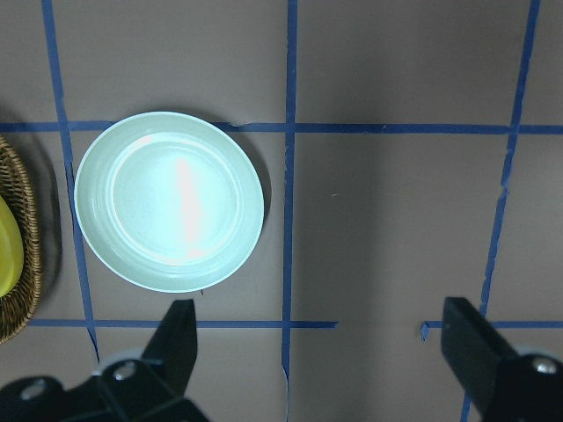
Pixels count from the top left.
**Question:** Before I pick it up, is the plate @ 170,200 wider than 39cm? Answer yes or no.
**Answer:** no

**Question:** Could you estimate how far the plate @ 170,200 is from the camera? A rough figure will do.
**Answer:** around 45cm

